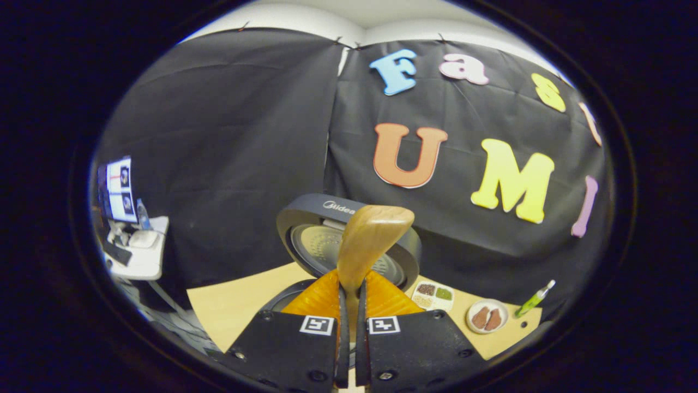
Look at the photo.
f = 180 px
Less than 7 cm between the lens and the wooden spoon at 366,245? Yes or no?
No
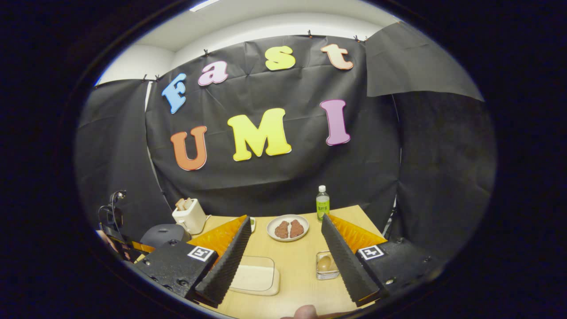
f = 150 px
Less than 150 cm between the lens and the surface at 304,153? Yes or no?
Yes
